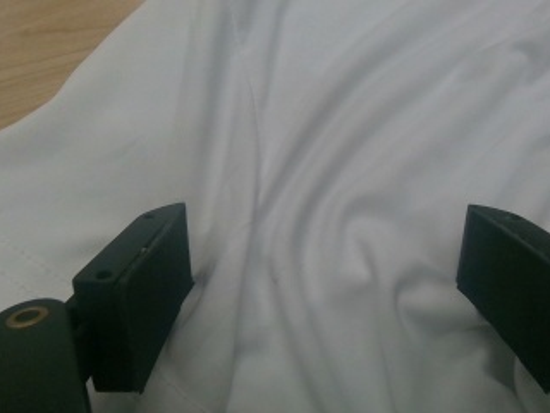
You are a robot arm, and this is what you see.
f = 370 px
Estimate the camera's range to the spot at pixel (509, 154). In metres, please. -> ~0.108 m
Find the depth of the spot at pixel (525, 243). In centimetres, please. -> ~6.9 cm
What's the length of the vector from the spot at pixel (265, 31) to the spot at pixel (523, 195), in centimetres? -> ~9.9 cm
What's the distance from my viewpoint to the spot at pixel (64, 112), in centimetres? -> ~12.5 cm
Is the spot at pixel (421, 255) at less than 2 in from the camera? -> No
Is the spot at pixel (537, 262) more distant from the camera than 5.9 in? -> No
